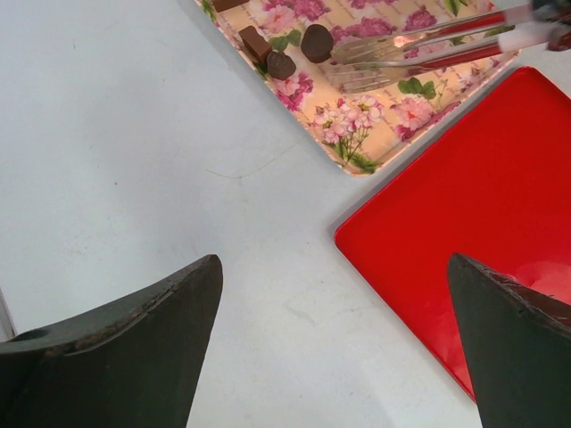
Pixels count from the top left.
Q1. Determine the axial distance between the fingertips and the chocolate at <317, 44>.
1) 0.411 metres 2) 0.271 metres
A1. 2)

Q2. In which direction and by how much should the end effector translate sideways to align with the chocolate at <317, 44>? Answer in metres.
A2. Left 0.018 metres

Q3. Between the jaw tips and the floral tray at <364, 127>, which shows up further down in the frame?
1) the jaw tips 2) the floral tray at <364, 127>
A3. 1)

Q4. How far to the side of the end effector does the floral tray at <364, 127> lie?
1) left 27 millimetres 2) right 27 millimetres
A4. 2)

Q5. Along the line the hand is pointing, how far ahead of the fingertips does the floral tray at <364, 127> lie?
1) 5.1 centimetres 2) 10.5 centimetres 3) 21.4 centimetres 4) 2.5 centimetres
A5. 3)

